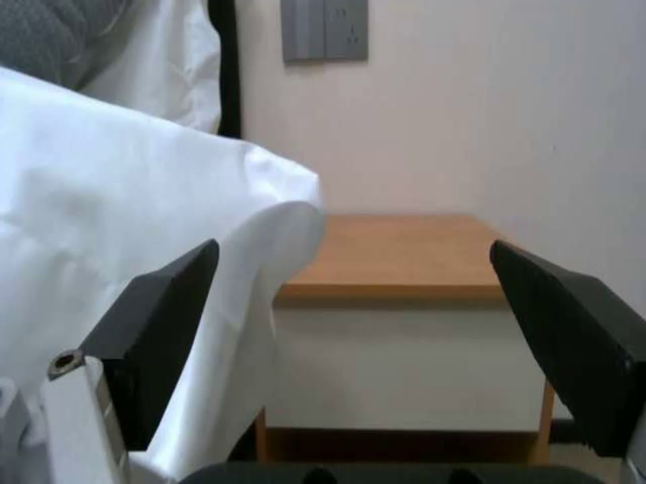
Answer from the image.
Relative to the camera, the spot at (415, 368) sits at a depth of 15.6 inches.
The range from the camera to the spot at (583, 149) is 25.5 inches.
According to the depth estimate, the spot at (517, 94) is 25.0 inches from the camera.
